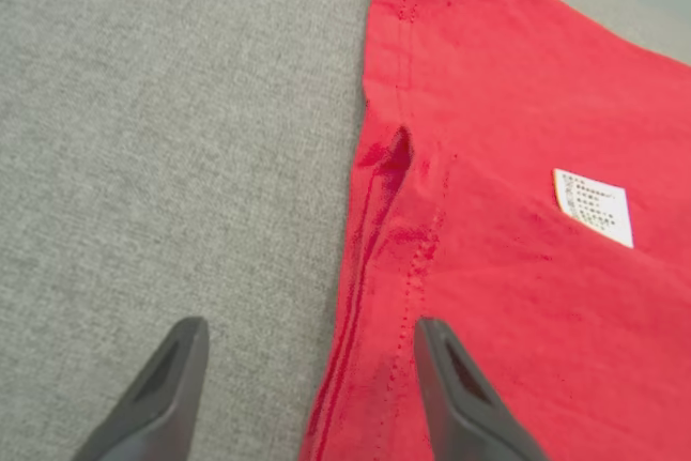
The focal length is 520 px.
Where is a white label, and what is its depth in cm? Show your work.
Position in the image: (592, 201)
Edge pixels: (554, 182), (629, 220)
Apparent size = √((629 - 554)² + (220 - 182)²) = 84 px
Actual size ≈ 2.9 cm
Depth = focal length × actual size / apparent size = 520 × 2.9 / 84 = 18.0 cm
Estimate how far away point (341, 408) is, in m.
0.121
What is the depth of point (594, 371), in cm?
14.4
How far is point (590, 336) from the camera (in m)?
0.148
